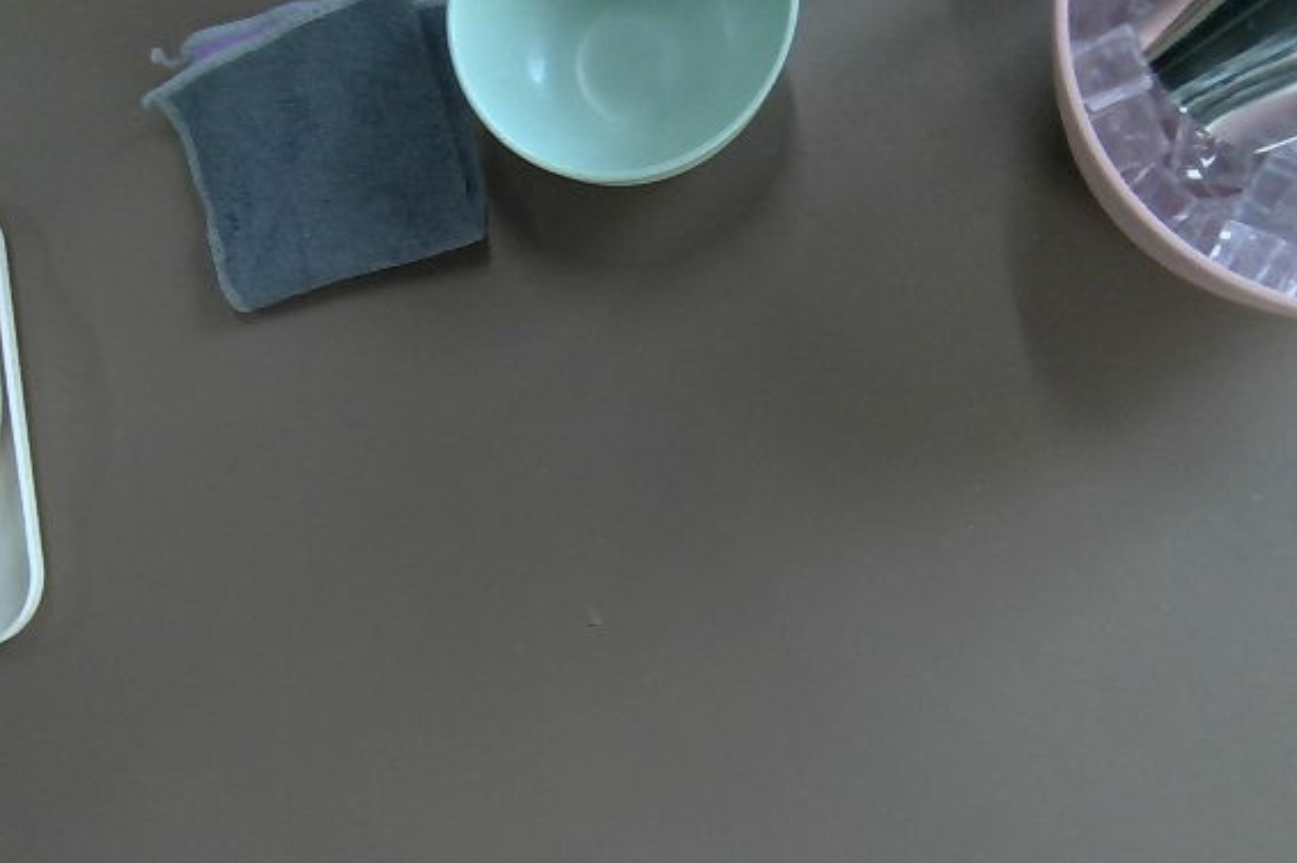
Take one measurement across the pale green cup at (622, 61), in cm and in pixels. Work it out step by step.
True size ≈ 12.7 cm
Opposite edges: (453, 61), (783, 61)
Apparent size = 783 - 453 = 330 px
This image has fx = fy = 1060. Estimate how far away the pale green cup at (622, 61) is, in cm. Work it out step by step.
Depth = focal length × true size / apparent size = 1060 × 12.7 / 330 = 40.8 cm
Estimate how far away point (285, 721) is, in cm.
47.9
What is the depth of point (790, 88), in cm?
44.4
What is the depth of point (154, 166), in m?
0.50
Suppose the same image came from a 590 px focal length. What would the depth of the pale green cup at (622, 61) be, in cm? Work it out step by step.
Depth = focal length × true size / apparent size = 590 × 12.7 / 330 = 22.7 cm
